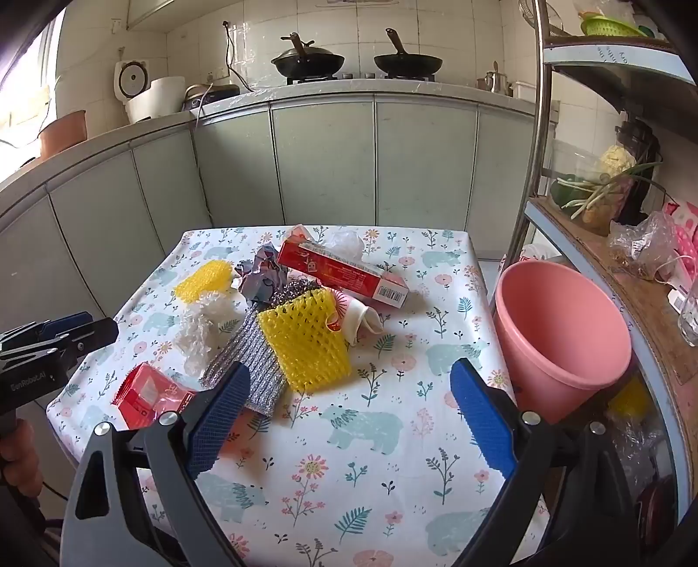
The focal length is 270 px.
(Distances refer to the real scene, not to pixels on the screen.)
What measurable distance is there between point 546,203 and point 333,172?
770 mm

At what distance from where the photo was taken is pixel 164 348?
0.252 meters

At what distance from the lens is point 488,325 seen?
254 mm

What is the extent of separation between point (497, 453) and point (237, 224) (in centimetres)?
127.4

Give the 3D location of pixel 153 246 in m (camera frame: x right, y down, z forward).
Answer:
(-0.700, -0.149, 0.763)

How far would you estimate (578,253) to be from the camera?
0.348 meters

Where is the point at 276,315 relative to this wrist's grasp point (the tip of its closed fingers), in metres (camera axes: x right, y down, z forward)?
(-0.060, -0.014, 0.081)

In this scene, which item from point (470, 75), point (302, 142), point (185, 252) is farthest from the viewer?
point (470, 75)

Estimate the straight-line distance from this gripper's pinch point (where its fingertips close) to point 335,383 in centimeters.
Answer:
10.8

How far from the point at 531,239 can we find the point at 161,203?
1.574m

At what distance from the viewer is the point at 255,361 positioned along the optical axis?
0.235 meters

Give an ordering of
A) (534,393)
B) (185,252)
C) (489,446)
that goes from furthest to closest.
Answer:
(185,252)
(534,393)
(489,446)

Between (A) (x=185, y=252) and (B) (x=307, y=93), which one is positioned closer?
(A) (x=185, y=252)

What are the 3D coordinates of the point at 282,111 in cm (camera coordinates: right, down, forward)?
(-25.1, -66.3, 82.7)

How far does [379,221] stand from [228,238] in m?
0.772

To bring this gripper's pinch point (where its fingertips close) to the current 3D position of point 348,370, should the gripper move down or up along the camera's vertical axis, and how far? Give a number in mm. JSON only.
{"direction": "down", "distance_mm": 34}

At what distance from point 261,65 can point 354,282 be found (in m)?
1.636

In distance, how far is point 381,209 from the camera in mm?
1067

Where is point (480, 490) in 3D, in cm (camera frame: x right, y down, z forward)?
(9.3, 14.5, 13.5)

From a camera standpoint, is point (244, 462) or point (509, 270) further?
point (509, 270)

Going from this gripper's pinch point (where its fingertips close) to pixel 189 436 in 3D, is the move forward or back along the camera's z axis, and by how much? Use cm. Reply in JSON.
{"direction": "back", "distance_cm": 6.9}

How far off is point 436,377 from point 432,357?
23 millimetres

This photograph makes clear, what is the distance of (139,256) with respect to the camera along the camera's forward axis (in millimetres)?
696

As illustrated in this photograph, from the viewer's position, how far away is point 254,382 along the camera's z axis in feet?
0.703

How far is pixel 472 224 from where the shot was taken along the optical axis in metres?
1.062

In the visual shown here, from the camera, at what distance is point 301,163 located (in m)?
0.963

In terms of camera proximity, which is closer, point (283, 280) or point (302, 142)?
point (283, 280)
